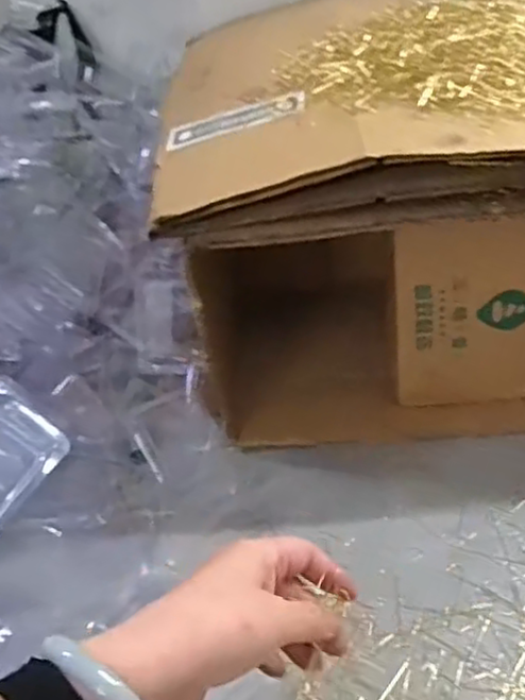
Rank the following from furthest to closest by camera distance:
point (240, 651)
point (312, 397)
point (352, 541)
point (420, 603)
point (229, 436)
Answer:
point (312, 397), point (229, 436), point (352, 541), point (420, 603), point (240, 651)

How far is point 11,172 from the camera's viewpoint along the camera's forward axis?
75.2 cm

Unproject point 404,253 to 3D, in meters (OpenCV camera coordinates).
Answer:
(0.125, -0.082, 0.640)

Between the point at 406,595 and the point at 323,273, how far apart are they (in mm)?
477

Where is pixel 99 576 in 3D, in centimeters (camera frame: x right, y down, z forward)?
(-12.9, 18.2, 57.9)

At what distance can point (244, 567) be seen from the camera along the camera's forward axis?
345 mm

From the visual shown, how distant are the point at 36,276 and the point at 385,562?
42.6cm

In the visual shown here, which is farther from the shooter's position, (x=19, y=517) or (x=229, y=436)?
(x=229, y=436)

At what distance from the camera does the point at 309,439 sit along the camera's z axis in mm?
700

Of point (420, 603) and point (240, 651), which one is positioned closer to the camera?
point (240, 651)

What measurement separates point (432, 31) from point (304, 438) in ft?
1.18

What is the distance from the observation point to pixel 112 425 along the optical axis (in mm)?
656

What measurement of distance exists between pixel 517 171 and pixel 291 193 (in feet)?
0.54

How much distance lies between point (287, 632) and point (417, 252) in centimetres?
39.4

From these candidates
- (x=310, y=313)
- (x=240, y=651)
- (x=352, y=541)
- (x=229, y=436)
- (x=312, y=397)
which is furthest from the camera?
(x=310, y=313)

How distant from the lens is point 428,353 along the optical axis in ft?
2.25

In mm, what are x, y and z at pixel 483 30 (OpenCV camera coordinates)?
(175, -247, 594)

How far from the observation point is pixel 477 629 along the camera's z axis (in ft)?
1.62

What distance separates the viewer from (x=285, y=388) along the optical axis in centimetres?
76.9

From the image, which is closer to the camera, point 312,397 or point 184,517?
point 184,517

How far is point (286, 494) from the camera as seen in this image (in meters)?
0.65

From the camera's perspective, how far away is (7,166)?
757mm

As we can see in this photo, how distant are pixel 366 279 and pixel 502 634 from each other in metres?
0.53
